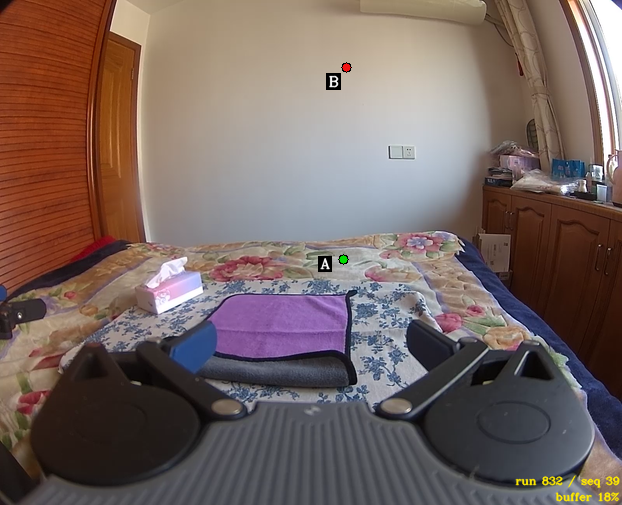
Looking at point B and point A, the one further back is point B.
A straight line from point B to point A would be 1.34m long.
